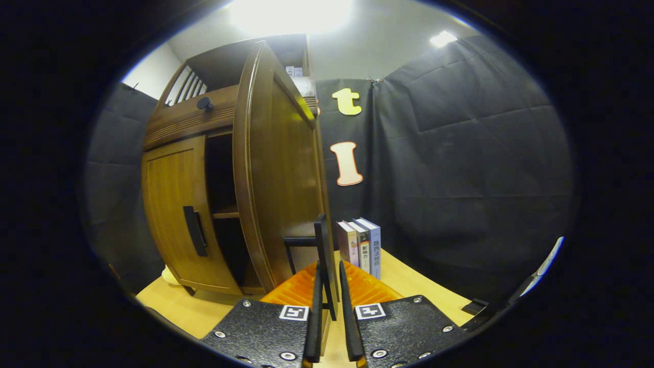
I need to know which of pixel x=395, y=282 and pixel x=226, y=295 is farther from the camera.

I'd go with pixel x=395, y=282.

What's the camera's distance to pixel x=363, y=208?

It's about 118.2 centimeters away.

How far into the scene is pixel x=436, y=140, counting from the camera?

It's 65.2 centimeters away.

